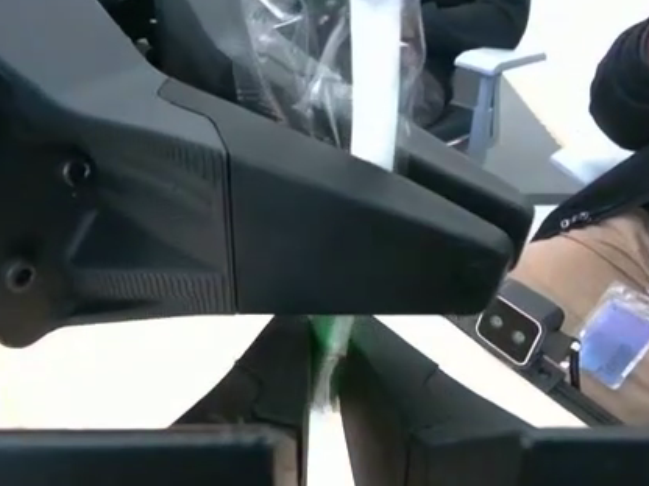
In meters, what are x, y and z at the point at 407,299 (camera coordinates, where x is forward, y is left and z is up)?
(0.087, -0.014, -0.010)

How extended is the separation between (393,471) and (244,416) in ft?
0.070

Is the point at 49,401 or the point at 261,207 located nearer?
the point at 261,207

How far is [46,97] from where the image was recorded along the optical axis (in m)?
0.072

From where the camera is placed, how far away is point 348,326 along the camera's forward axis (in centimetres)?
9.2

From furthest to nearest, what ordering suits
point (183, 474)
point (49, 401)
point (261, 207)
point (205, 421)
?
1. point (49, 401)
2. point (261, 207)
3. point (205, 421)
4. point (183, 474)

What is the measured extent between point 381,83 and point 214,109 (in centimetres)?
2.6

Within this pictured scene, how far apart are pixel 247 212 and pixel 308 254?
0.012 m

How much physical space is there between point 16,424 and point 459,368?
357 mm

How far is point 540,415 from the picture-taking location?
394mm

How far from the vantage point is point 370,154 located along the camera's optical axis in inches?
3.21

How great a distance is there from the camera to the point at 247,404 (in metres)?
0.063

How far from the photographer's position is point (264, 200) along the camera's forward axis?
0.258 ft

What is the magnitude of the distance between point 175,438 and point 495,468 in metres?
0.026

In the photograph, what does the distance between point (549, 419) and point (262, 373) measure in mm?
381

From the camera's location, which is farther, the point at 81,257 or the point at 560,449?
the point at 81,257

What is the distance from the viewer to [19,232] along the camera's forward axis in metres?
0.086

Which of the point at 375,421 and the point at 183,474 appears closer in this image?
the point at 183,474

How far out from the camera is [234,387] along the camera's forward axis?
0.222 feet

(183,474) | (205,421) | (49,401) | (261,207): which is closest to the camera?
(183,474)

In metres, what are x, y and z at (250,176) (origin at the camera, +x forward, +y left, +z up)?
(0.076, 0.011, 0.010)

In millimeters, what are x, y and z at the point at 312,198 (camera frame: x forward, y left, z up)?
(78, 2, 7)

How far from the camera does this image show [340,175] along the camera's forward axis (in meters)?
0.079
